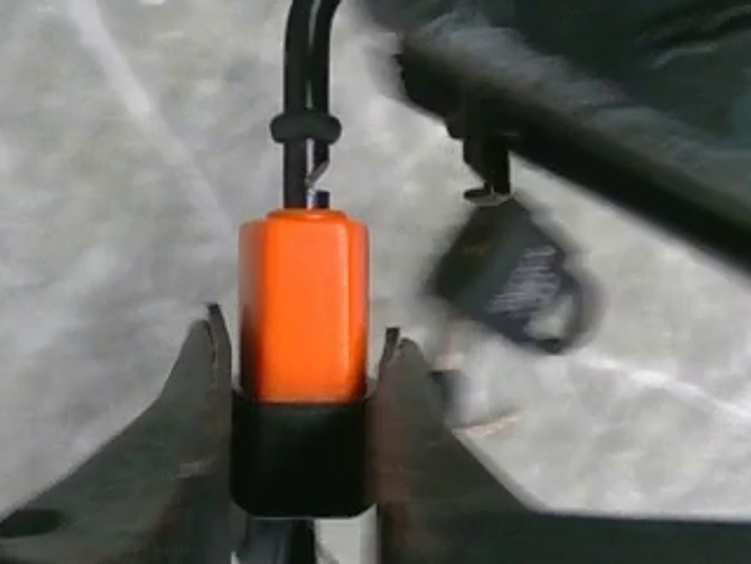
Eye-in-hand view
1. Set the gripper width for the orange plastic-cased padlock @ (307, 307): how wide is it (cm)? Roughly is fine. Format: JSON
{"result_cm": 2}
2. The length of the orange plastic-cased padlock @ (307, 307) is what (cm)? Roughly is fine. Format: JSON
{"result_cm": 3}
